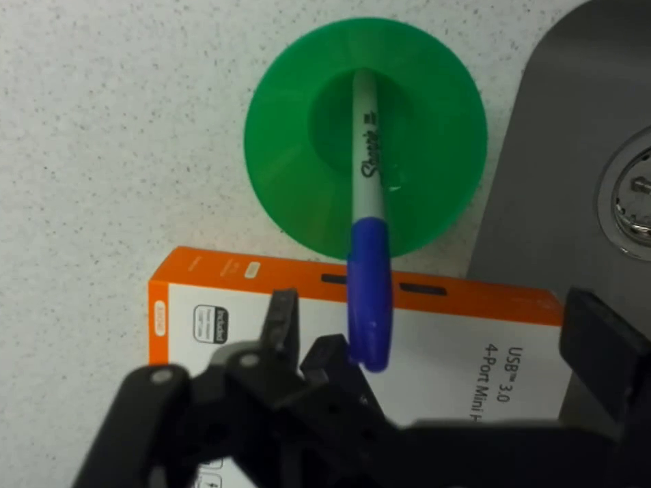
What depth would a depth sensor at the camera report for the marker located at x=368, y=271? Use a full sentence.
The z-distance from the camera to the marker located at x=368, y=271 is 15.7 centimeters.
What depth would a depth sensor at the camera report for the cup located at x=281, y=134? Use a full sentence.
The z-distance from the camera to the cup located at x=281, y=134 is 16.6 centimeters.
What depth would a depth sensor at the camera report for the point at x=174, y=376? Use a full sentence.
The z-distance from the camera to the point at x=174, y=376 is 10.9 centimeters.
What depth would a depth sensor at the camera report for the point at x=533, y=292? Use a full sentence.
The z-distance from the camera to the point at x=533, y=292 is 25.7 centimeters.
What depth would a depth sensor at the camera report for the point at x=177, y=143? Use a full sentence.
The z-distance from the camera to the point at x=177, y=143 is 24.5 centimeters.
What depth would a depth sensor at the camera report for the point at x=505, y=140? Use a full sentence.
The z-distance from the camera to the point at x=505, y=140 is 23.7 centimeters.
